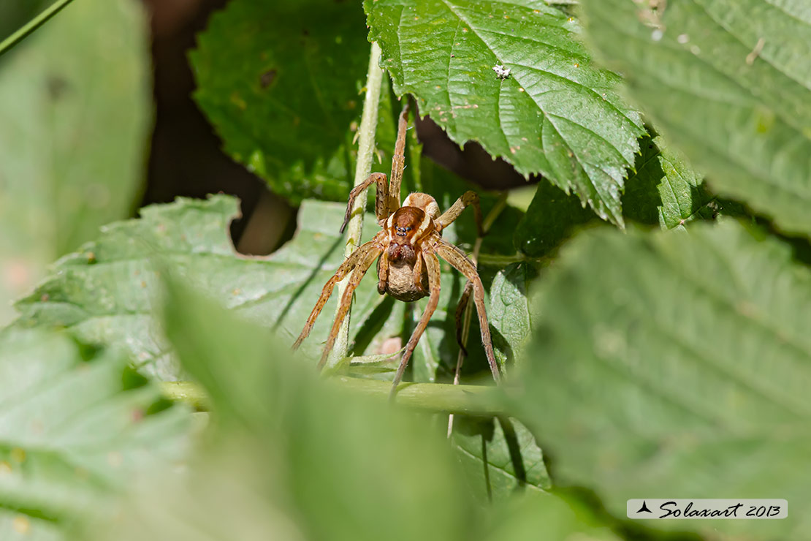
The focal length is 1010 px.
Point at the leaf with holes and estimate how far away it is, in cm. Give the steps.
Position in the image: (229, 276)
Edge pixels: (17, 303), (462, 286)
Apparent size = √((462 − 17)² + (303 − 286)²) = 445 px
Real size ≈ 7.0 cm
Depth = focal length × real size ÷ apparent size = 1010 × 7.0 ÷ 445 = 15.9 cm
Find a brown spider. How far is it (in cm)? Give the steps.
Position in the image: (405, 256)
Edge pixels: (392, 394), (407, 107)
Apparent size = √((407 − 392)² + (394 − 107)²) = 287 px
Real size ≈ 4.2 cm
Depth = focal length × real size ÷ apparent size = 1010 × 4.2 ÷ 287 = 14.8 cm
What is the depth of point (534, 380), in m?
0.086
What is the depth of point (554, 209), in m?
0.142
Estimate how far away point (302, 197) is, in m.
0.173
